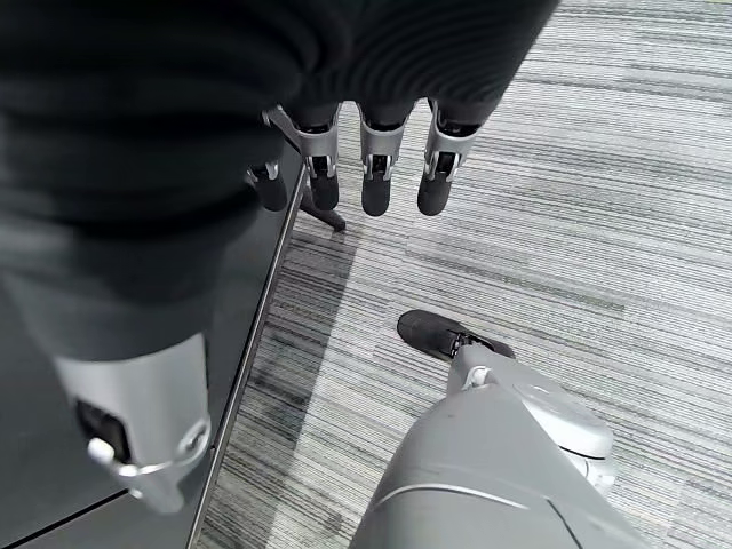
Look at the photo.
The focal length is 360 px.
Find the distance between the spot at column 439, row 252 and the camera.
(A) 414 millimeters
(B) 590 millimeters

(B)

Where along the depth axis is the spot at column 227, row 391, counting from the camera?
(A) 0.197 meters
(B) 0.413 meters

(B)

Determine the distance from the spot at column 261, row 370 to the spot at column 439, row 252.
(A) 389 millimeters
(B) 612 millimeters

(A)

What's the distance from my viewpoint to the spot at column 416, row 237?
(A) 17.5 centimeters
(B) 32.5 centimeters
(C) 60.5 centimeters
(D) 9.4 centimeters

(C)

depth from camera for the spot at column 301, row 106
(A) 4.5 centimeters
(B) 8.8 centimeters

(B)

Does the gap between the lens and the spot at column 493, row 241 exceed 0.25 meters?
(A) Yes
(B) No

(A)

